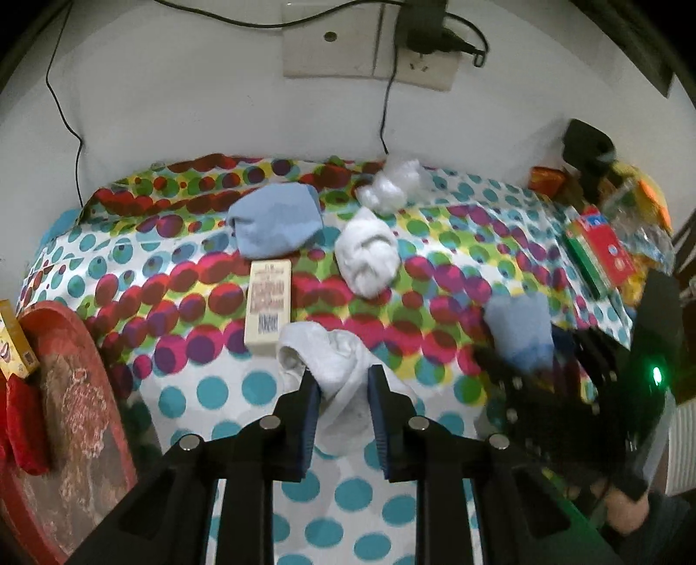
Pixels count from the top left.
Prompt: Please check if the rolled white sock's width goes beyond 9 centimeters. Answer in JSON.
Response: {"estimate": false}

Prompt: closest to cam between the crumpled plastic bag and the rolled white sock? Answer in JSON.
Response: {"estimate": "rolled white sock"}

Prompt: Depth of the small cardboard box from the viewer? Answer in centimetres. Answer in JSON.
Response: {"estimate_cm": 16.3}

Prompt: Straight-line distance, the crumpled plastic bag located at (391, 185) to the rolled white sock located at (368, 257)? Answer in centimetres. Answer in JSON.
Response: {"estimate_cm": 8.4}

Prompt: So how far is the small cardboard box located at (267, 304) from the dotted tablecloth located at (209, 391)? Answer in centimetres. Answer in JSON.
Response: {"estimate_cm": 7.5}

